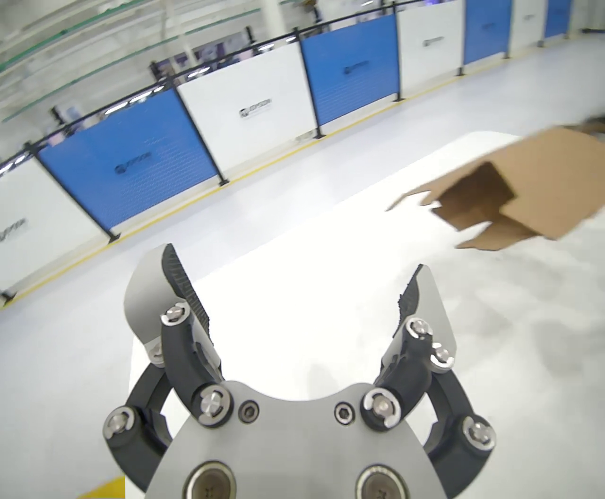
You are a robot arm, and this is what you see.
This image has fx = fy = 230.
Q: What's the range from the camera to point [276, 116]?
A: about 2.58 m
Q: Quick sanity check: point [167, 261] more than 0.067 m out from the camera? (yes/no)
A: yes
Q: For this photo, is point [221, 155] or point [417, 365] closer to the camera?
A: point [417, 365]
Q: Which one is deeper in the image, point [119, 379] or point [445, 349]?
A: point [119, 379]
